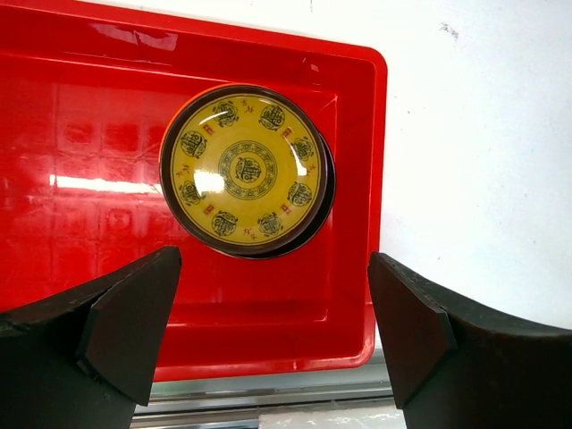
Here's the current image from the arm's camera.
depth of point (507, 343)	6 centimeters
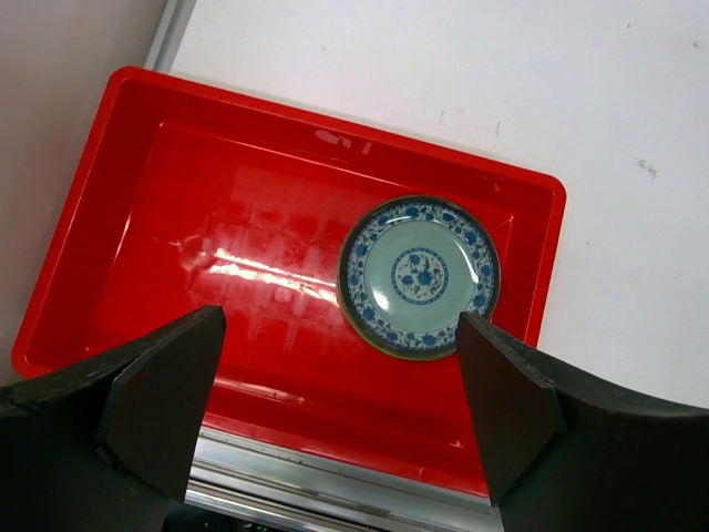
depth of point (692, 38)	51 centimeters
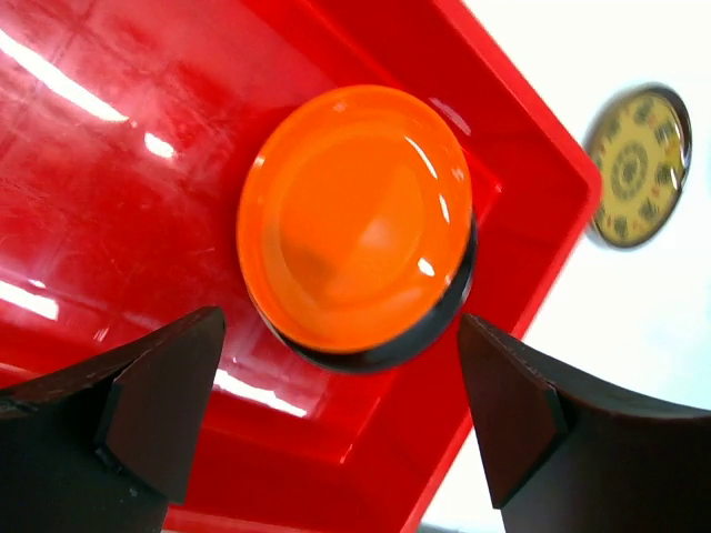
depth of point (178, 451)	11 centimeters
